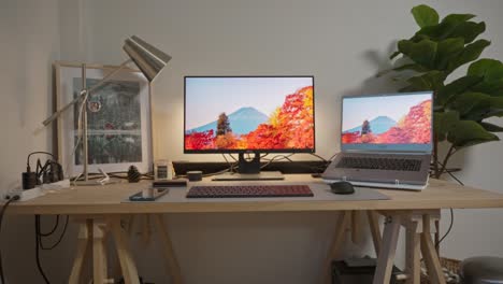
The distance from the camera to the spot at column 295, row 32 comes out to 1.88 m.
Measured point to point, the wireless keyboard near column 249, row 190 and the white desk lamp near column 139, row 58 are 0.67 m apart.
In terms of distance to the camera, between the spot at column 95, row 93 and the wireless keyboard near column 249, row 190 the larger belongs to the spot at column 95, row 93.
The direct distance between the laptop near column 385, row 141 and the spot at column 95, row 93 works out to 1.22 m.
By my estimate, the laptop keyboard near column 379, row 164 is 1.51 m from the camera.
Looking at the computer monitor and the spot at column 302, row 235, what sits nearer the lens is the computer monitor.
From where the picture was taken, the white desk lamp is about 1.52 m away.
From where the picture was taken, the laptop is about 1.59 m away.
